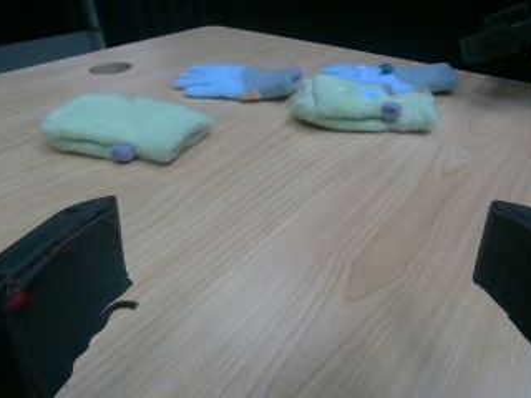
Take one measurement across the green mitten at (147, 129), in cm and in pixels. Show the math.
Physical span ~ 11.7 cm
Edge pixels: (42, 121), (206, 134)
Span in pixels = sqrt((206 - 42)**2 + (134 - 121)**2) = 165 px
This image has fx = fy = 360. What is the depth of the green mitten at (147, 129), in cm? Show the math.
Depth = focal length * physical span / span in pixels = 360 * 11.7 / 165 = 25.5 cm
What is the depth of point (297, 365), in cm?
13.4
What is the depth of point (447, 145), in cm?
27.3
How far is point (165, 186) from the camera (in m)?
0.229
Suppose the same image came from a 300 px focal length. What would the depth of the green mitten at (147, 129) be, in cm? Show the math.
Depth = focal length * physical span / span in pixels = 300 * 11.7 / 165 = 21.3 cm
